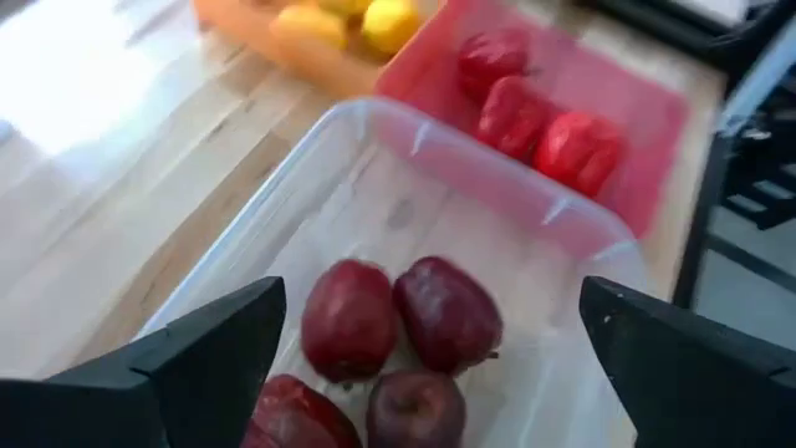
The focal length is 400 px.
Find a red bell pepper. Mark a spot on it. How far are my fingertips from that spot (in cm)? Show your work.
Where the fingertips would meet: pixel (437, 297), depth ≈ 11.0 cm
Red bell pepper: pixel (495, 51), depth ≈ 39.8 cm
Forward = object depth − fingertip depth = 39.8 − 11.0 = 28.8 cm
Right of the fingertips ≈ 8.4 cm
Down from the fingertips ≈ -19.3 cm
Straight-line distance = √(forward² + right² + down²) = √(28.8² + 8.4² + (-19.3)²) = 35.7 cm
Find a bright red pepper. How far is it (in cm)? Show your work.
Pixel: (581, 148)
Opposite edges: (545, 132), (615, 167)
Size in pixels = √((615 − 545)² + (167 − 132)²) = 78 px
Real size ≈ 7.1 cm
Distance = focal length × real size ÷ size in pixels = 400 × 7.1 ÷ 78 = 36.4 cm
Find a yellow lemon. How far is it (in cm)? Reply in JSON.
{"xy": [305, 19], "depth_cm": 38.4}
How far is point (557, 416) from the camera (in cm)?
31.6
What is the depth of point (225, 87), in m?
0.41
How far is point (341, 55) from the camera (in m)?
0.36
